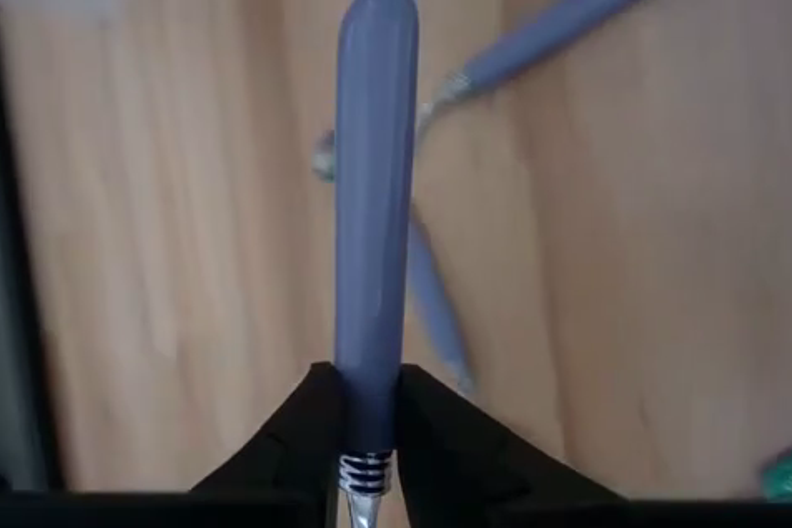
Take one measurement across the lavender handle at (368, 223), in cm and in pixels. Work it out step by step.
Actual size ≈ 1.2 cm
Endpoints: (336, 222), (406, 225)
Apparent size = sqrt((406 - 336)^2 + (225 - 222)^2) = 70 px
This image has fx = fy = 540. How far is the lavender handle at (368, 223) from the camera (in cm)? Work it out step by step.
Depth = focal length * actual size / apparent size = 540 * 1.2 / 70 = 9.3 cm
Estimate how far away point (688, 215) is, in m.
0.20
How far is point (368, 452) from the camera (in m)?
0.10
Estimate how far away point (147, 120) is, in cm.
34.8
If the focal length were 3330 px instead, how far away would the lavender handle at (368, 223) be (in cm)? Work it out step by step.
Depth = focal length * actual size / apparent size = 3330 * 1.2 / 70 = 57.1 cm
